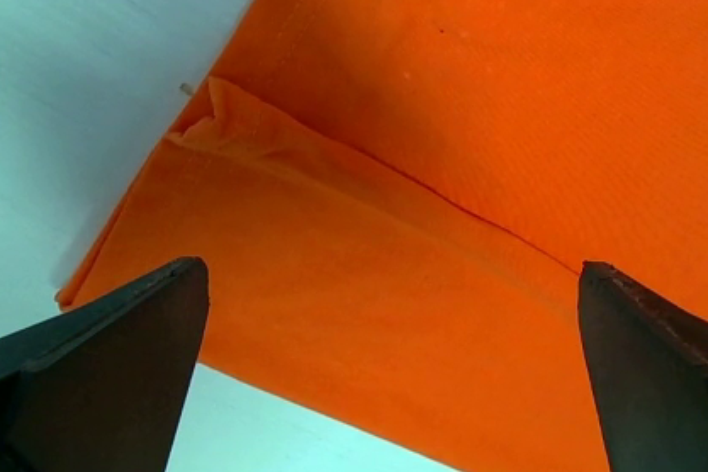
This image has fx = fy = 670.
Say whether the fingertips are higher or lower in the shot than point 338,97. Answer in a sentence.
In the shot, the fingertips appear lower than point 338,97.
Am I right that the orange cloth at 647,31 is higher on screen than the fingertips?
Yes.
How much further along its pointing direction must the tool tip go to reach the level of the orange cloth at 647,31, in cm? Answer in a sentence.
The remaining forward travel before the fingers are even with the orange cloth at 647,31 is 11.3 centimeters.
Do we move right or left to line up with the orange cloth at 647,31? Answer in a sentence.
To center on the orange cloth at 647,31, the arm must translate right.
